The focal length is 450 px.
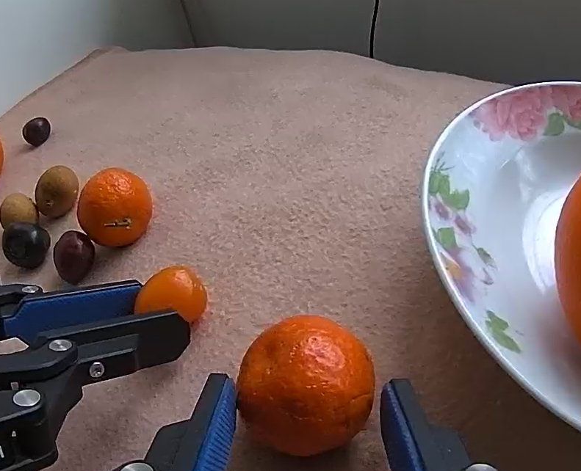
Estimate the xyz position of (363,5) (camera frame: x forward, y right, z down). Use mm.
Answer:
(399, 70, -227)

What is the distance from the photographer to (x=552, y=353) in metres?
0.112

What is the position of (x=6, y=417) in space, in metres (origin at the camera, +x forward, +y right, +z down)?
(0.079, -0.063, 0.038)

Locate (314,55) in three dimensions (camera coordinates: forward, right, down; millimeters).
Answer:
(312, 17, -132)

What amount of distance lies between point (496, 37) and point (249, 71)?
226 millimetres

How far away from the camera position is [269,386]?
0.113 m

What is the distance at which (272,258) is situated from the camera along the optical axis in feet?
0.605

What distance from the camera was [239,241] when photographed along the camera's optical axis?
7.63 inches

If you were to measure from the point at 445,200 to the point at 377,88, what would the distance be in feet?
0.452

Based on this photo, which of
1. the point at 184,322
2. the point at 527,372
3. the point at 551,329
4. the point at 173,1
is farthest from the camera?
the point at 173,1

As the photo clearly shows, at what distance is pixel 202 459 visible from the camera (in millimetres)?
81

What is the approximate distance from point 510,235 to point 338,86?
0.158 m

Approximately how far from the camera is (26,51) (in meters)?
0.371

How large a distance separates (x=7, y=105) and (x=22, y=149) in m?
0.096

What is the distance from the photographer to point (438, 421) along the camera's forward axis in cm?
12.4

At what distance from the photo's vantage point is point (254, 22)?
0.487 metres

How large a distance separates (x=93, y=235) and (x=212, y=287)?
6.7 centimetres

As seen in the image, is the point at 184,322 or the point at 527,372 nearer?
the point at 527,372

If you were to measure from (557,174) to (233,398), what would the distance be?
0.162 metres

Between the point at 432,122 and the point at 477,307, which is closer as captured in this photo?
the point at 477,307

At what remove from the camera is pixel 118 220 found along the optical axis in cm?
19.6

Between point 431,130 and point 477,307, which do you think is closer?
point 477,307

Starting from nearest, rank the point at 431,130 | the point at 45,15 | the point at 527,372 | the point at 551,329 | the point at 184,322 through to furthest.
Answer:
the point at 527,372 < the point at 551,329 < the point at 184,322 < the point at 431,130 < the point at 45,15
